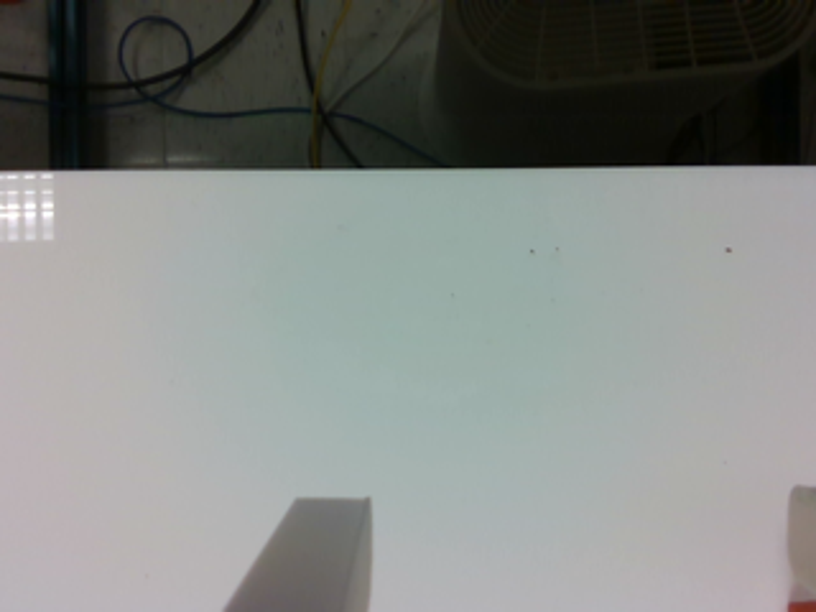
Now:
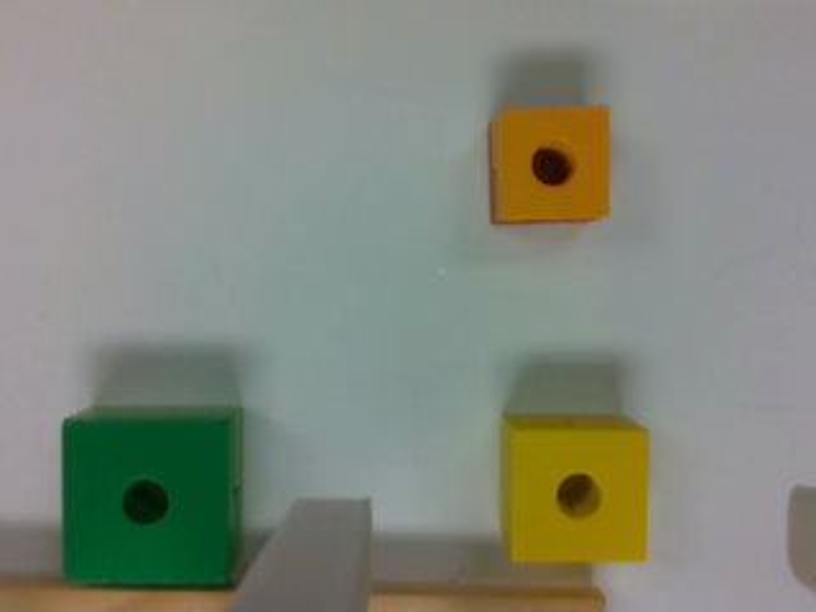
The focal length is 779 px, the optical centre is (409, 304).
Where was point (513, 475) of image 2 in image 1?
out of view
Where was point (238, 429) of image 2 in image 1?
out of view
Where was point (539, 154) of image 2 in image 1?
out of view
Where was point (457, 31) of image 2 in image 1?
[755, 517]
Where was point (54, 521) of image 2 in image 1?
out of view
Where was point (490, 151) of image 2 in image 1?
out of view
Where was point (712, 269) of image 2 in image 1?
out of view
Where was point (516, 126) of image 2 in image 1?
out of view
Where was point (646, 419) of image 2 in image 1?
out of view
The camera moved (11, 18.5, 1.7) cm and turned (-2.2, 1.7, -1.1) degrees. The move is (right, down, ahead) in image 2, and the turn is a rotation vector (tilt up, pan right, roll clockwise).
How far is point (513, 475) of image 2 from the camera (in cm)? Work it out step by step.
Same point in image 1: out of view, so can't triangulate
Depth ≈ 28.9 cm
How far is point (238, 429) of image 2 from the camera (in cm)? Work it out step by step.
Same point in image 1: out of view, so can't triangulate
Depth ≈ 30.5 cm
